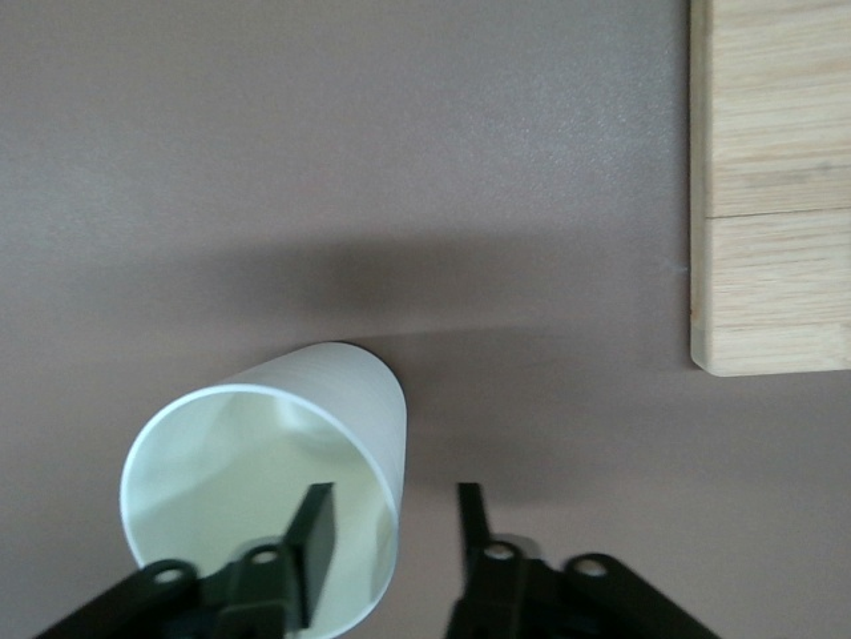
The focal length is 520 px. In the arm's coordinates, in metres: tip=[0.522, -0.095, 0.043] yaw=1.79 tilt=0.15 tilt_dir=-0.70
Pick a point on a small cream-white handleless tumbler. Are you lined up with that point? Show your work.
Small cream-white handleless tumbler: at (220, 471)
Where the gripper would land: (394, 509)
Error right in the image ≈ -0.063 m
Error up in the image ≈ 0.006 m
Image right, in the arm's axes = (cos(yaw), sin(yaw)) = (cos(1.79), sin(1.79)) = (-0.217, 0.976)
Image up, in the arm's axes = (-sin(yaw), cos(yaw)) = (-0.976, -0.217)
Move = error right · image right + error up · image up = -0.063 · (-0.217, 0.976) + 0.006 · (-0.976, -0.217) = (0.008, -0.063) m
Target = tip + move = (0.522, -0.095) + (0.008, -0.063) = (0.530, -0.158) m
Distance to move = √(0.008² + (-0.063)²) = 0.064 m
Lined up (within 0.02 m)? 0.064 ≥ 0.02, so no
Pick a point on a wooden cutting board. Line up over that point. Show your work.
Wooden cutting board: at (769, 59)
Where the gripper would land: (394, 509)
Error right in the image ≈ 0.115 m
Error up in the image ≈ 0.137 m
Image right, in the arm's axes = (cos(yaw), sin(yaw)) = (cos(1.79), sin(1.79)) = (-0.217, 0.976)
Image up, in the arm's axes = (-sin(yaw), cos(yaw)) = (-0.976, -0.217)
Move = error right · image right + error up · image up = 0.115 · (-0.217, 0.976) + 0.137 · (-0.976, -0.217) = (-0.159, 0.083) m
Target = tip + move = (0.522, -0.095) + (-0.159, 0.083) = (0.363, -0.012) m
Distance to move = √((-0.159)² + 0.083²) = 0.179 m
Lined up before moving (within 0.02 m)? 0.179 ≥ 0.02, so no
